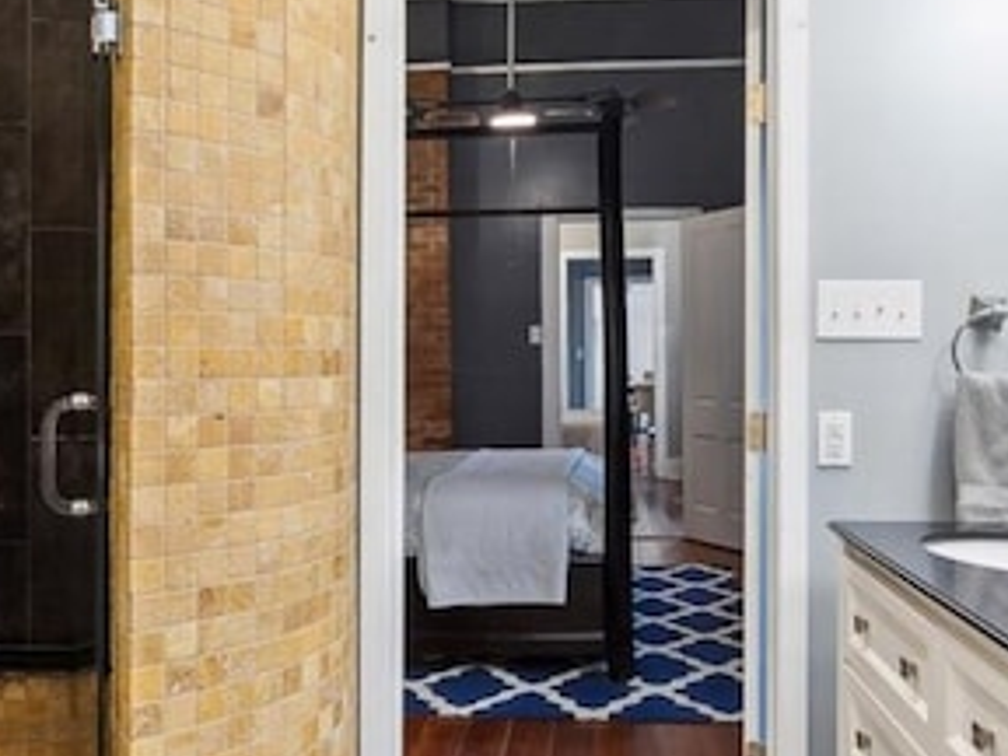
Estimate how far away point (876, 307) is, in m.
2.006
